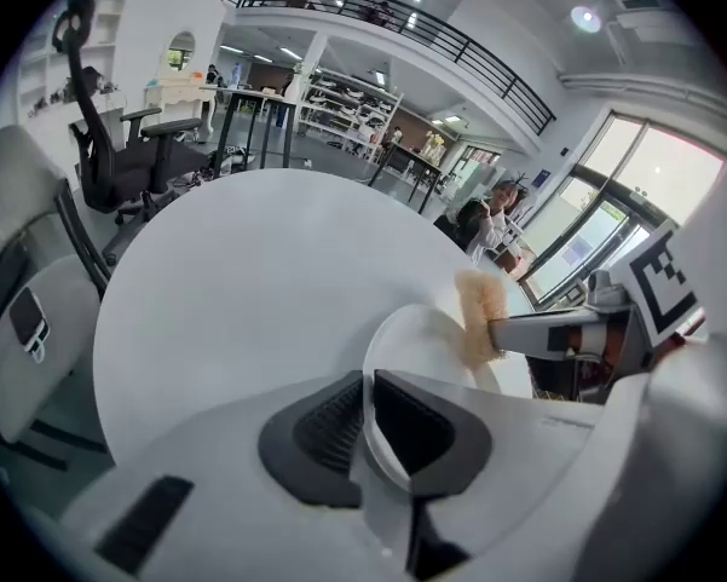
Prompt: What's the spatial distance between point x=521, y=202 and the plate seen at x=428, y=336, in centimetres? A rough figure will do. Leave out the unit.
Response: 380

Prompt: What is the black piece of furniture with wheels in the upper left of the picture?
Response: It is a black office chair with armrests.

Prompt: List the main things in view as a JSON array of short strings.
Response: ["round white table", "white plate", "tan sponge-like item", "black gripper fingers", "second robot arm", "black-and-white square marker", "office chair", "grey chair", "phone", "person", "shelves", "vanity table with mirror", "glass doors", "balcony railing"]

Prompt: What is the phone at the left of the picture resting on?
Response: The phone is resting on the seat of a chair.

